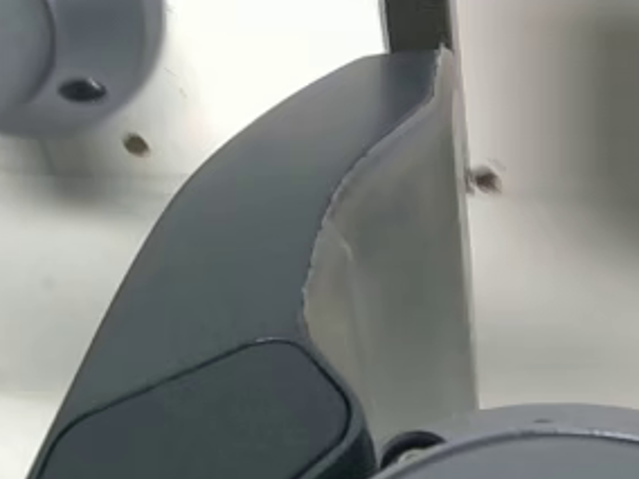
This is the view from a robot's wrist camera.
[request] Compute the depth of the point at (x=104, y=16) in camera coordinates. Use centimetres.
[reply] About 24.9 centimetres
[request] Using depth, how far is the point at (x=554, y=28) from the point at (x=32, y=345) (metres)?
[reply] About 0.259 metres
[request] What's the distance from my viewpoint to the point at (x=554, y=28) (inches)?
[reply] About 8.9 inches
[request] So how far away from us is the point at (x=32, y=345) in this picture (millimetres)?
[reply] About 385 millimetres
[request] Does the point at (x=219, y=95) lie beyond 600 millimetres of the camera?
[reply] No
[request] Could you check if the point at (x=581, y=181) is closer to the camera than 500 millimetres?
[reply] Yes
